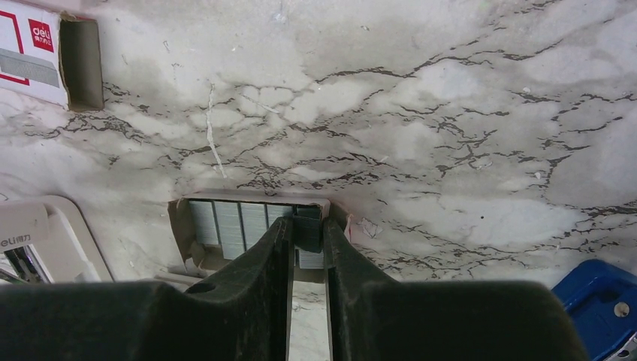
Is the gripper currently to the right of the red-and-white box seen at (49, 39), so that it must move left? yes
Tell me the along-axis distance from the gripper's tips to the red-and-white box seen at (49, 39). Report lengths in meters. approx. 0.04 meters
